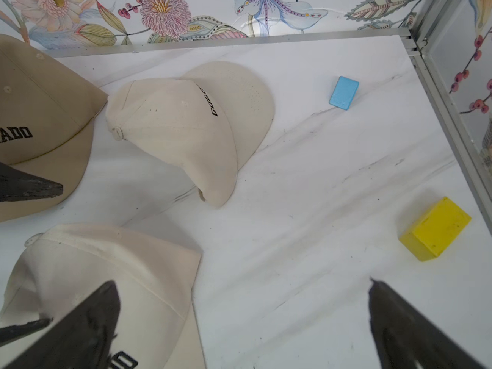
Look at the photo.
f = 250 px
if the hand moves 4 inches straight ahead, does it still fall short of the yellow block at (x=441, y=223)
Answer yes or no.
Answer:
yes
If we only count the gripper's forward direction, how far is the cream baseball cap at (x=77, y=256) from the fingertips?
Answer:
3.2 inches
would 20 inches of forward travel leave the gripper short of the blue block at (x=345, y=89)
Answer yes or no.
Answer:
no
Please find the distance between the tan cap at (x=17, y=106) and the gripper's fingertips.
Answer:
15.0 inches
How big is the sideways gap from the hand to the yellow block at (x=441, y=223), and which way?
Answer:
right 8.0 inches
